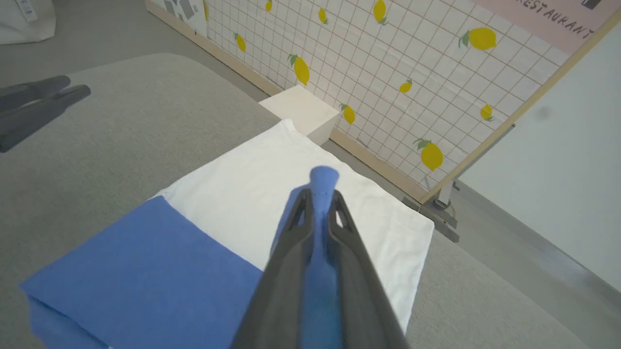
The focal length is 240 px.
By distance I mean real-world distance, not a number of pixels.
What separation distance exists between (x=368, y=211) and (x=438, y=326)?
0.178 metres

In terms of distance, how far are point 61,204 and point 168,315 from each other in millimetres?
193

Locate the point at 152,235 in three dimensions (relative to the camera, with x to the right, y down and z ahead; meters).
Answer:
(-0.182, 0.070, 0.273)

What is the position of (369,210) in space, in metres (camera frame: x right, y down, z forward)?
(0.099, 0.060, 0.397)

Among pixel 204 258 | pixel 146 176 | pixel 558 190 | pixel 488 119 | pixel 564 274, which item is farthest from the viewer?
pixel 564 274

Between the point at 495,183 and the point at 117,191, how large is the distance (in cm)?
114.3

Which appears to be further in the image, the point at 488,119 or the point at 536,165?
the point at 536,165

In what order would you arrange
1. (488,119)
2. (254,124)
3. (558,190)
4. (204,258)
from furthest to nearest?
(558,190)
(488,119)
(254,124)
(204,258)

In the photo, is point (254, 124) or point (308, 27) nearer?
point (254, 124)

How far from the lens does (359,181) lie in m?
0.441

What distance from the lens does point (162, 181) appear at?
1.072 feet

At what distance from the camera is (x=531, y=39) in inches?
21.30

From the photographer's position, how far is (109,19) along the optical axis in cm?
128.8

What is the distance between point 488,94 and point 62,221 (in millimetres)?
910

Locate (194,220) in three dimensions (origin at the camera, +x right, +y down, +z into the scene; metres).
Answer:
(-0.146, 0.059, 0.301)

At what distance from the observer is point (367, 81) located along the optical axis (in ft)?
2.738

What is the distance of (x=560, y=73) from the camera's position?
544 millimetres

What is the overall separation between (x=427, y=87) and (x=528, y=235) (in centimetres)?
76.5

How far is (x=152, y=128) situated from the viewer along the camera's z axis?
383mm

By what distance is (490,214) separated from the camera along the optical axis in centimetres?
99.2

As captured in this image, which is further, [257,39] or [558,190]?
[257,39]

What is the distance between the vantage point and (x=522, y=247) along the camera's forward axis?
0.976 m

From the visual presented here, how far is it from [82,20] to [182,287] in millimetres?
1793
